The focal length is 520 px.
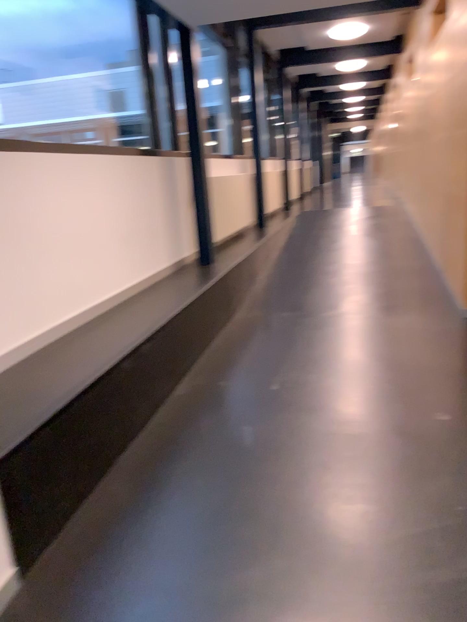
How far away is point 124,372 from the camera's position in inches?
113

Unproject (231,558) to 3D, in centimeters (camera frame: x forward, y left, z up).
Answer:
(187, 0, -92)

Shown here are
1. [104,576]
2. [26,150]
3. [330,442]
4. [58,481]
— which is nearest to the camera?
[104,576]

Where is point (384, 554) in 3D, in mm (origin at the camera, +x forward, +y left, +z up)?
(1839, -540, -889)

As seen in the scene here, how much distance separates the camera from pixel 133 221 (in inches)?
169

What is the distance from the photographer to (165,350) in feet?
11.6

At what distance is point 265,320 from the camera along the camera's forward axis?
4684 mm

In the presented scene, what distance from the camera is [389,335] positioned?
4098 mm

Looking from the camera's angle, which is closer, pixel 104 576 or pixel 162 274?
pixel 104 576

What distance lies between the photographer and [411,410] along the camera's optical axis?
289cm

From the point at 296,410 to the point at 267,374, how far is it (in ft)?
1.99

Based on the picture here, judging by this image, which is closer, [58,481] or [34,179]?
[58,481]

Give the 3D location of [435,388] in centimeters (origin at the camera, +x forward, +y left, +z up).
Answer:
(315, -124, -52)

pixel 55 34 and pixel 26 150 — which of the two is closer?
pixel 26 150

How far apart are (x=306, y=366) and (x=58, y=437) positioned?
75.3 inches

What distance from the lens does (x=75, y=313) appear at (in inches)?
134

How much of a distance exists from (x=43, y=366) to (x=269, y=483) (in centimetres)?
121

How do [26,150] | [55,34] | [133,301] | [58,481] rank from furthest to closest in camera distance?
[55,34], [133,301], [26,150], [58,481]

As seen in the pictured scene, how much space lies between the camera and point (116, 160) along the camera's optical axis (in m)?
3.94

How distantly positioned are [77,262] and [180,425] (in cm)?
132

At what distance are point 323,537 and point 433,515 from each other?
1.49 feet

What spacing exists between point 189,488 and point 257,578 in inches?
24.3

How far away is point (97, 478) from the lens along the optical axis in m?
2.49
